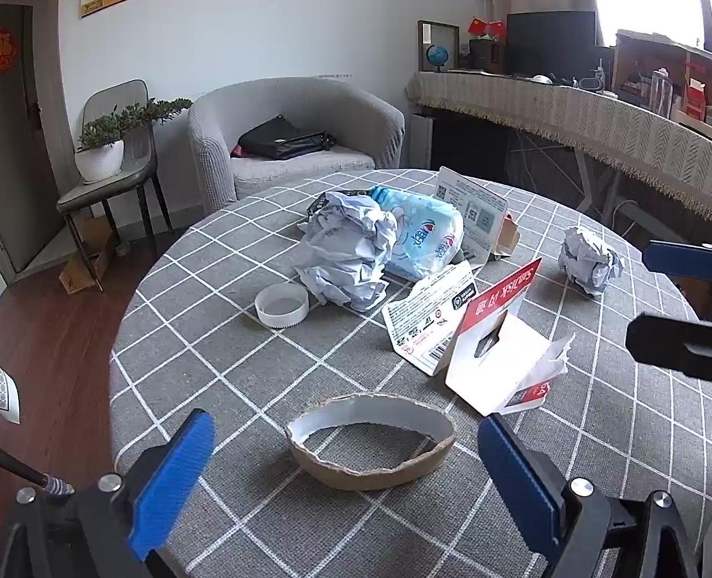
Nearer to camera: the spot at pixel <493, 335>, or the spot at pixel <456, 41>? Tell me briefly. The nearer one is the spot at pixel <493, 335>.
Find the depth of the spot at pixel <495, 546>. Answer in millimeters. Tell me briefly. About 87 millimeters.
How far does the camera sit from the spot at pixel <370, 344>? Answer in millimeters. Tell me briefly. Depth: 175 millimeters.
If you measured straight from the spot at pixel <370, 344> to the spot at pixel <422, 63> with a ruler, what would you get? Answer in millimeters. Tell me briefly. Close to 1784 millimeters.
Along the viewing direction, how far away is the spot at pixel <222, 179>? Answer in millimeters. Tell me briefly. Looks like 916 millimeters.
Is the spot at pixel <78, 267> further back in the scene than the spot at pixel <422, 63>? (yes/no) No
